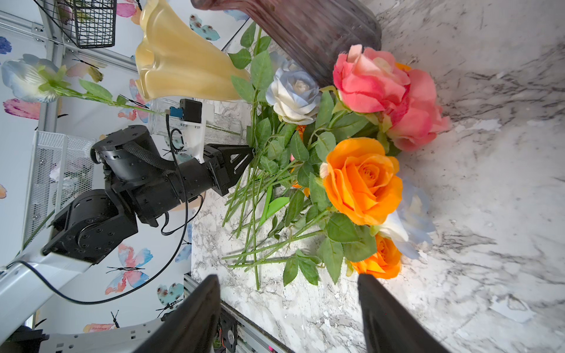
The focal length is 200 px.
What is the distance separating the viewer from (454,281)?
0.658 feet

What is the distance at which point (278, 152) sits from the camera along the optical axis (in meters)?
0.327

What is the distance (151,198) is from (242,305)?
34.9cm

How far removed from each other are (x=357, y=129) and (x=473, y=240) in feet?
0.496

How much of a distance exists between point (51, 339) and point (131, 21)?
2.296 feet

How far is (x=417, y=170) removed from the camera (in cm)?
22.9

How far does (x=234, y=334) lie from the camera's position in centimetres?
47.7

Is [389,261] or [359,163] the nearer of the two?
[359,163]

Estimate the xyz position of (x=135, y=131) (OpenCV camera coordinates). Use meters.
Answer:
(-0.178, -0.049, 0.236)

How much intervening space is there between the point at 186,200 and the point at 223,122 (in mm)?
260

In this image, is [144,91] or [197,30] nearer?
[144,91]

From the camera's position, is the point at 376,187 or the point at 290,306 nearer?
the point at 376,187

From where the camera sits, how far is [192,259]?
728 millimetres

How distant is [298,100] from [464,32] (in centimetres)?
18.2

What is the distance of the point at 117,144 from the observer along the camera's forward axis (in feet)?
0.718

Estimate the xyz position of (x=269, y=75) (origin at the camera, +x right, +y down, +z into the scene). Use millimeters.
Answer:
(-23, -145, 308)

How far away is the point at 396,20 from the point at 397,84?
5.38 inches

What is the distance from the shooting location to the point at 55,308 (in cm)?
56.0

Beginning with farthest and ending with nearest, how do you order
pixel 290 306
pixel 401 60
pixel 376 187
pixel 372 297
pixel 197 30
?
pixel 197 30 → pixel 290 306 → pixel 401 60 → pixel 376 187 → pixel 372 297

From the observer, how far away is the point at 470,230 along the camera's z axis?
19.4 cm

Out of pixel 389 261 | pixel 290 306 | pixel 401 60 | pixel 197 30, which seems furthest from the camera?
pixel 197 30

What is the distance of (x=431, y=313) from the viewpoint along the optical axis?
21.2 cm

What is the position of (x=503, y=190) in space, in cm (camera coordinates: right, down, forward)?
(19.9, 1.3, 17.9)
